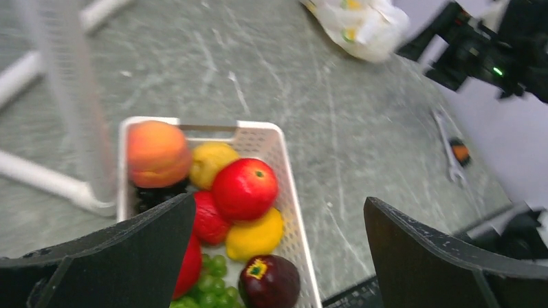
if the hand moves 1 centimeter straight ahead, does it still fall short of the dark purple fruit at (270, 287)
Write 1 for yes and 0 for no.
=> 1
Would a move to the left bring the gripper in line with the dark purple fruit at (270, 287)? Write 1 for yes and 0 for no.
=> 1
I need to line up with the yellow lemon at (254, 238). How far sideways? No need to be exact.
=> I'd say 4 centimeters to the left.
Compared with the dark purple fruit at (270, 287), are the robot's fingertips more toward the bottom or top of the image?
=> The robot's fingertips are closer to the top edge than the dark purple fruit at (270, 287).
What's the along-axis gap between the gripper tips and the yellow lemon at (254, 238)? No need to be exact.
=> Looks like 8 centimeters.
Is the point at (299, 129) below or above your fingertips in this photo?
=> The point at (299, 129) appears above the fingertips in the photo.
